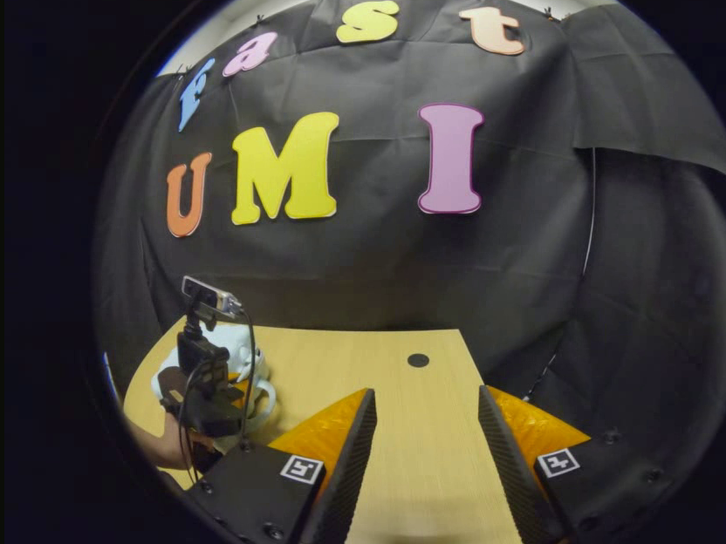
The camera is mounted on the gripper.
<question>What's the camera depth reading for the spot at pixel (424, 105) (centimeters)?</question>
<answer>65.9</answer>
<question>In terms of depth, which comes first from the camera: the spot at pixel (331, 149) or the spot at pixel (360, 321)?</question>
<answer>spot at pixel (331, 149)</answer>
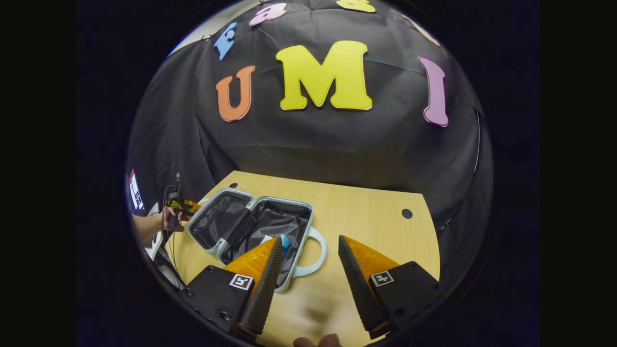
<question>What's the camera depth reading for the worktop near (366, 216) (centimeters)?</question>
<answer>53.8</answer>
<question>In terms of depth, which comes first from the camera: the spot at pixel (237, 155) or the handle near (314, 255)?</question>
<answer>handle near (314, 255)</answer>
